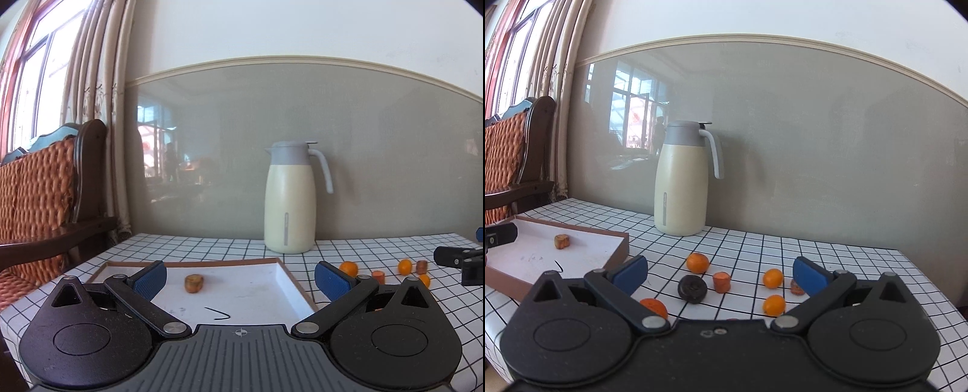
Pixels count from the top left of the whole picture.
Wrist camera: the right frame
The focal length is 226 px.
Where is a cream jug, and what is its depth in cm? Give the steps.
Position in the image: (681, 180)
Opposite edges: (685, 235), (693, 122)
Size in the image = √((693 - 685)² + (235 - 122)²) = 113 px
True size ≈ 26.7 cm
Distance = focal length × true size / size in the image = 226 × 26.7 / 113 = 53.4 cm
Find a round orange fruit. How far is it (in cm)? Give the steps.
Position in the image: (697, 263)
Opposite edges: (686, 259), (708, 267)
Size in the image = √((708 - 686)² + (267 - 259)²) = 23 px
True size ≈ 4.1 cm
Distance = focal length × true size / size in the image = 226 × 4.1 / 23 = 40.3 cm
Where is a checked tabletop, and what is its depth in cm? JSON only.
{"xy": [847, 259], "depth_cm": 47.0}
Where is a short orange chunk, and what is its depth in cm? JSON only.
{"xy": [721, 282], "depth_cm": 33.3}
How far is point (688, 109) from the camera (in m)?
0.60
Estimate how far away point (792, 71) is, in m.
0.51
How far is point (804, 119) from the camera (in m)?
0.53
